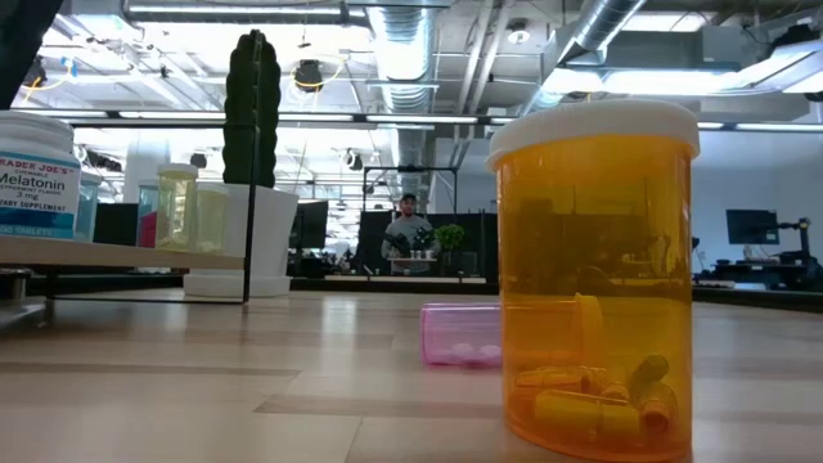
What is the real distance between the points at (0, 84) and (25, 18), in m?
0.065
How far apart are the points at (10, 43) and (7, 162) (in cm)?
11.1
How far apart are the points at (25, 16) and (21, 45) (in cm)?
2.7
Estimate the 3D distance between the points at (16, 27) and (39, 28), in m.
0.024
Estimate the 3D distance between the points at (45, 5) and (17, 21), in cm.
3.4
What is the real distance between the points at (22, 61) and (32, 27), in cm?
3.3
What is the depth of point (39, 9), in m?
0.401
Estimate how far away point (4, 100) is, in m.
0.399
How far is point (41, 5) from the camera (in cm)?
40.2
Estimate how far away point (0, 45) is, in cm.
37.7
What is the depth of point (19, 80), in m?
0.407
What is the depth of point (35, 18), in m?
0.400
